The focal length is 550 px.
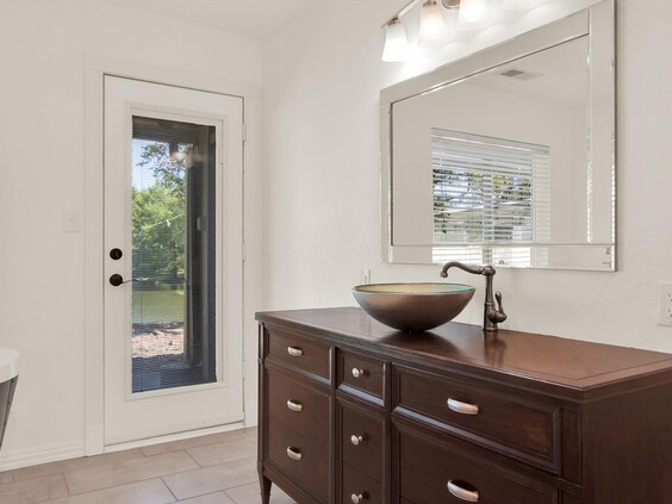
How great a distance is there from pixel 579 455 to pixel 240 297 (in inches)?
106

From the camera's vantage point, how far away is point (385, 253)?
2.46 metres

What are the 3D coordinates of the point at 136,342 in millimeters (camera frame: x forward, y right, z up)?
(3273, -1165, -529)

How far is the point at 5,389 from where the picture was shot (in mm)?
1917

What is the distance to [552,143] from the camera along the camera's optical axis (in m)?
1.73

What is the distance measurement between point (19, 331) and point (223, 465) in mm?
1260

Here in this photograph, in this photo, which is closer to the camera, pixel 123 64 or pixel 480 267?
pixel 480 267

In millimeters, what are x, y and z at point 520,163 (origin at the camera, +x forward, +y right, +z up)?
(1846, 619, 296)

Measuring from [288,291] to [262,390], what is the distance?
38.4 inches

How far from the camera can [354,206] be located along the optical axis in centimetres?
270

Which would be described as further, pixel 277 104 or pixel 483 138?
pixel 277 104

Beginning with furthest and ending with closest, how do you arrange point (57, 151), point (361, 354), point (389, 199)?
point (57, 151) > point (389, 199) > point (361, 354)

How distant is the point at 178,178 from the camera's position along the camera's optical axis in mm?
3362

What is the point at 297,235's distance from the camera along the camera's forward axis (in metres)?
3.20

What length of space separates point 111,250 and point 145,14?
4.53 feet

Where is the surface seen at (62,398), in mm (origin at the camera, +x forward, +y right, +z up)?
(3015, -1465, -786)

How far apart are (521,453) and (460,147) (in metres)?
1.21

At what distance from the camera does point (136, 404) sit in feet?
10.6

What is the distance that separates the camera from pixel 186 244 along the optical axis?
3392mm

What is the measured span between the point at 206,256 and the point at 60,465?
1.36 metres

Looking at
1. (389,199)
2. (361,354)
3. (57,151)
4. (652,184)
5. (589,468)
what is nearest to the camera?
(589,468)

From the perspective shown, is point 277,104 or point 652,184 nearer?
point 652,184

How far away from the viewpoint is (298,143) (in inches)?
126
